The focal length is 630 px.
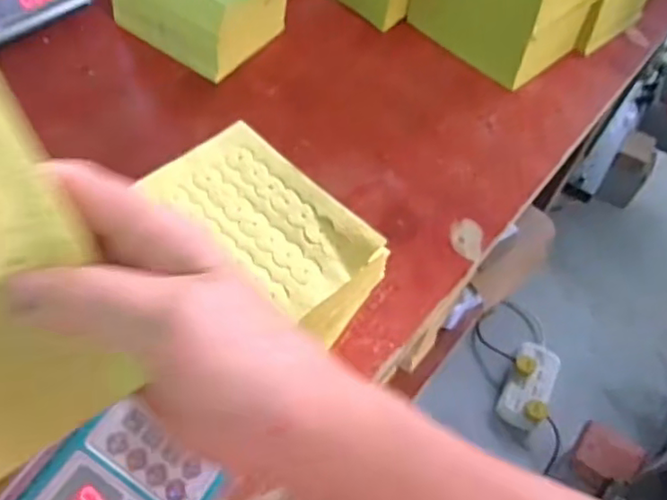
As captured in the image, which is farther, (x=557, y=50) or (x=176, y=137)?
(x=557, y=50)

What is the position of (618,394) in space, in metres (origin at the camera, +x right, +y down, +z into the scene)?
(0.657, 0.338, 1.504)

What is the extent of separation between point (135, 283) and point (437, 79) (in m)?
0.587

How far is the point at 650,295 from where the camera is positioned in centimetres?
166.9

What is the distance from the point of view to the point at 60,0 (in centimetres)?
68.6

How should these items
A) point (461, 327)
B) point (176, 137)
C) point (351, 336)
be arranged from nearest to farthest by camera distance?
1. point (351, 336)
2. point (176, 137)
3. point (461, 327)

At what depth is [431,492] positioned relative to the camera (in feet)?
0.779

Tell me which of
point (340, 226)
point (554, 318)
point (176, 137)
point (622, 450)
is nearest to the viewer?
point (340, 226)

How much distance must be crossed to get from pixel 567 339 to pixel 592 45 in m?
0.949

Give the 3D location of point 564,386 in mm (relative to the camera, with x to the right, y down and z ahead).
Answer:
(541, 325, 1521)

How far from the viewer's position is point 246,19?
2.179ft

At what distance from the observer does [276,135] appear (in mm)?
660

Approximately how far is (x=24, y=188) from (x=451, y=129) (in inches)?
20.97

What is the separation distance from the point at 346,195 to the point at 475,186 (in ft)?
0.417

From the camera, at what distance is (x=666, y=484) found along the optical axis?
1.089 m

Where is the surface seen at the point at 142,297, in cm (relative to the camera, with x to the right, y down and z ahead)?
(-5.9, 1.5, 18.9)

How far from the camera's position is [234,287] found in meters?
0.213

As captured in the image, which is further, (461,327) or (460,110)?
(461,327)

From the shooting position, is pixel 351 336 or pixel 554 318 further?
pixel 554 318

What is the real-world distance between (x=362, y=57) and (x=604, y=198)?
1251 mm

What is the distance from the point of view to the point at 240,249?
436 mm

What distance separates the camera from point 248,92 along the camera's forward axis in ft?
2.237

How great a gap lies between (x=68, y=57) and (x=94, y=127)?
123 mm
